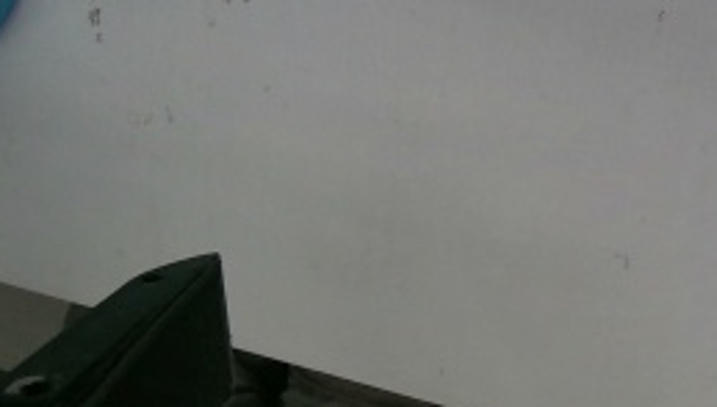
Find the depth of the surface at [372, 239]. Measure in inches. Approximately 11.8 in.
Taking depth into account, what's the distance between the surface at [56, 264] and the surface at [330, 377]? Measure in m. Approximately 0.204 m.
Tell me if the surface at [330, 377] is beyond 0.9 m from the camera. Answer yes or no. No.
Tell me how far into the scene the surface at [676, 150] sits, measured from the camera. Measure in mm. Approximately 240 mm.
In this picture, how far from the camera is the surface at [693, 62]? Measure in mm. Approximately 231 mm.
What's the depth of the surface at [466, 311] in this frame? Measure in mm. Approximately 291 mm.
